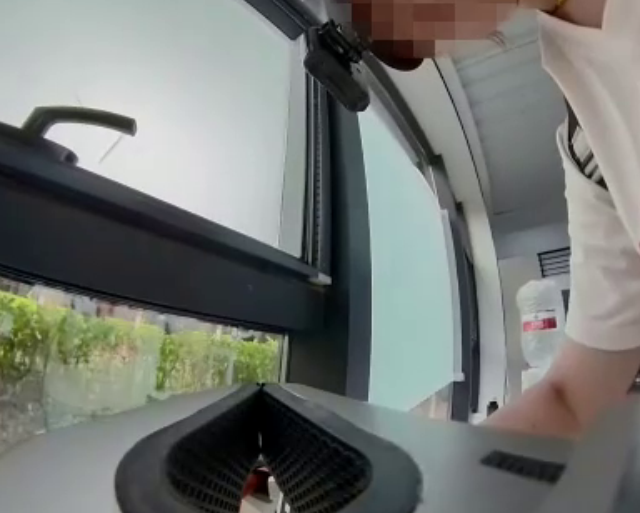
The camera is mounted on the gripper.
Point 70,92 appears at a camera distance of 175 mm.
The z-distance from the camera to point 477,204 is 2977 mm.
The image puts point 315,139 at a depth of 479 mm.
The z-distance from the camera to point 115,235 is 174 mm.
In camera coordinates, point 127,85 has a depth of 239 mm.
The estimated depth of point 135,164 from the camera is 241 mm.
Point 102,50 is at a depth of 208 mm.
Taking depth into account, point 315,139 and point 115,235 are 411 mm apart.
